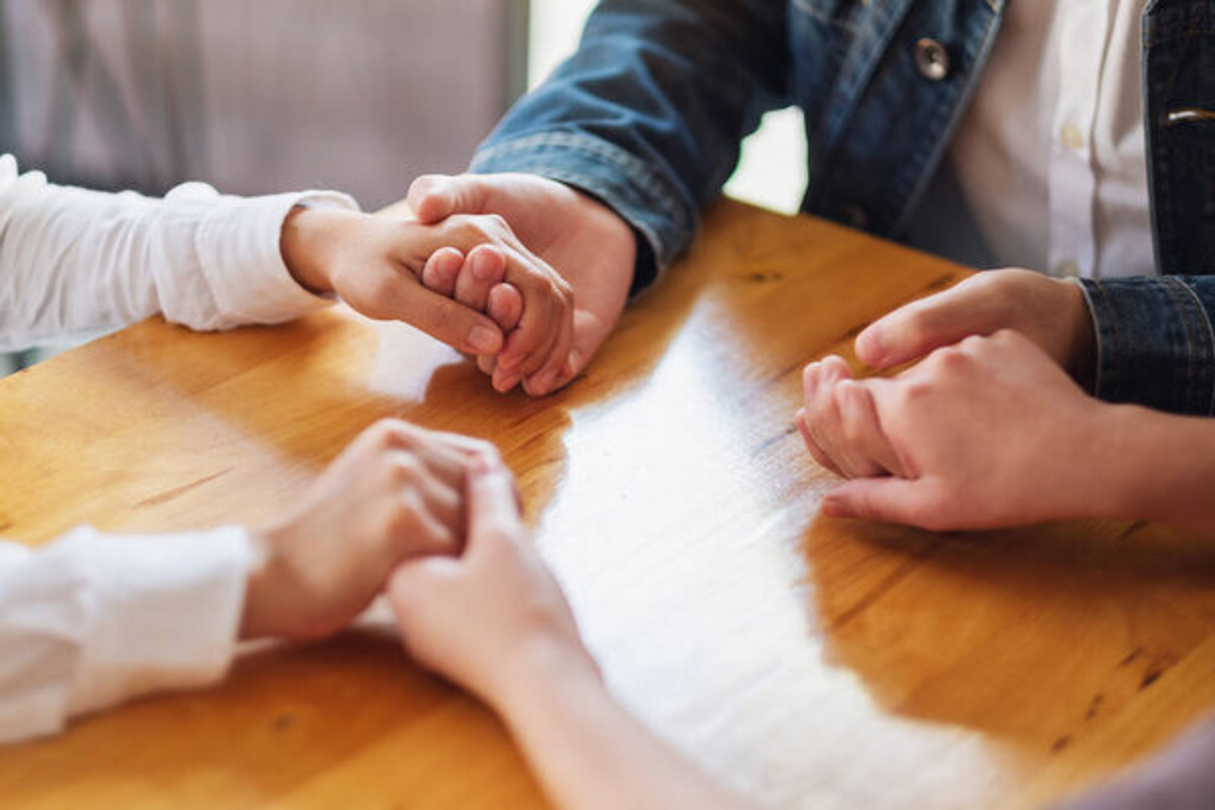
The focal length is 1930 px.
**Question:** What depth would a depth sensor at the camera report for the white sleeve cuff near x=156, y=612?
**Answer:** It's about 80.1 cm away.

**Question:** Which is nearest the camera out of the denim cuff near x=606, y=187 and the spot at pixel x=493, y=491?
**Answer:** The spot at pixel x=493, y=491 is in front.

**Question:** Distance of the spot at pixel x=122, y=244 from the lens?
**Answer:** It's 108.0 cm away.

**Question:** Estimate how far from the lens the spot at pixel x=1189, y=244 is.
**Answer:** It's about 116.5 cm away.

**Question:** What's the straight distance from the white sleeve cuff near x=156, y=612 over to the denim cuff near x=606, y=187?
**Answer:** It's about 43.8 cm.

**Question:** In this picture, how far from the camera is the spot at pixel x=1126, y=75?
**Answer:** 116.2 cm, roughly.

